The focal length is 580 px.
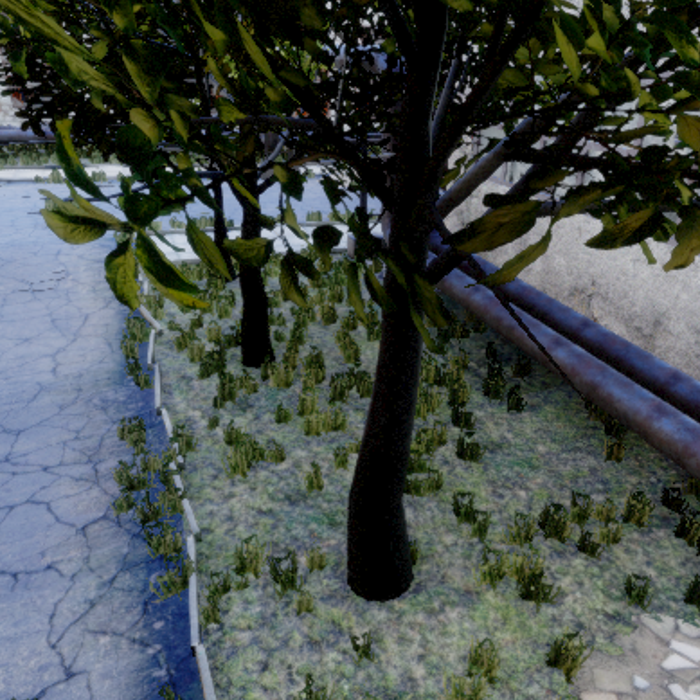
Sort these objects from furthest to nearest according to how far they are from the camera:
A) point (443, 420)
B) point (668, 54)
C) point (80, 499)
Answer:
point (443, 420) > point (80, 499) > point (668, 54)

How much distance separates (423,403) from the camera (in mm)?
9163

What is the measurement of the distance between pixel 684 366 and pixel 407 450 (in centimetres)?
606

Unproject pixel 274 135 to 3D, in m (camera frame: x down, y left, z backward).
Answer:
(-10.44, 3.45, -29.39)

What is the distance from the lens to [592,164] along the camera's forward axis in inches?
133

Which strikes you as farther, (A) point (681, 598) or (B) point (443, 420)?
(B) point (443, 420)

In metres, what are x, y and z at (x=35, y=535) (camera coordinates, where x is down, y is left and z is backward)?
(2.15, 3.54, -7.18)

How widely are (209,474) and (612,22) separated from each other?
279 inches

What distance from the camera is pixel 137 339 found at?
1177cm

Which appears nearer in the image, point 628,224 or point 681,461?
point 628,224

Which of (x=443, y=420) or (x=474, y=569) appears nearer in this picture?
(x=474, y=569)

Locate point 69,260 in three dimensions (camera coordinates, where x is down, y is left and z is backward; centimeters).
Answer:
(-230, 709, -1628)

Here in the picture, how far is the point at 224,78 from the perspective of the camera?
237 cm

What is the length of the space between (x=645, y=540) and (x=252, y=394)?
6.41m

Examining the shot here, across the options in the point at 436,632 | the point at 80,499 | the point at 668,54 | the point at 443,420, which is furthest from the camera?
the point at 443,420

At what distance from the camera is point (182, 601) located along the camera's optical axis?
620 cm

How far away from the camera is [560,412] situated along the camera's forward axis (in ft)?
30.5

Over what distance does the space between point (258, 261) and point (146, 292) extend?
1246cm

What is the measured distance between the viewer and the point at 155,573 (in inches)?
259

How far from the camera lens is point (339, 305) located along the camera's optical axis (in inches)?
536

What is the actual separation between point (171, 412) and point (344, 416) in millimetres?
2737

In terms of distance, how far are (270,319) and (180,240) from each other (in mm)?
7025

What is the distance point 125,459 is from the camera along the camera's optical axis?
8439 millimetres
